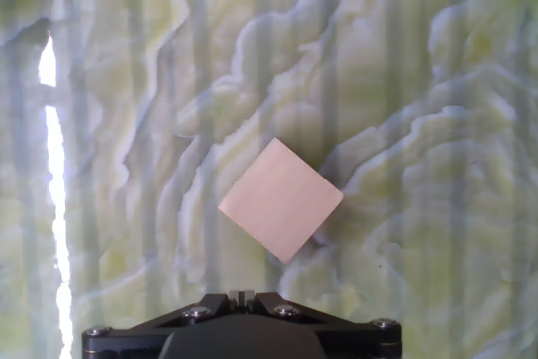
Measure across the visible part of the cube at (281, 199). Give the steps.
True span ≈ 4.9 cm
Endpoints: (251, 235), (309, 167)
Span in the image = √((309 − 251)² + (235 − 167)²) = 89 px
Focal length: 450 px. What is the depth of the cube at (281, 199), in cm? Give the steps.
Depth = focal length × true span ÷ span in the image = 450 × 4.9 ÷ 89 = 24.8 cm
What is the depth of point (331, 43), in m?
0.281
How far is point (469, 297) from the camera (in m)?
0.296
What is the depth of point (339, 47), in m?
0.281
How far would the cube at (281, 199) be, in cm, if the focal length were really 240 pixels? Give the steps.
Depth = focal length × true span ÷ span in the image = 240 × 4.9 ÷ 89 = 13.2 cm
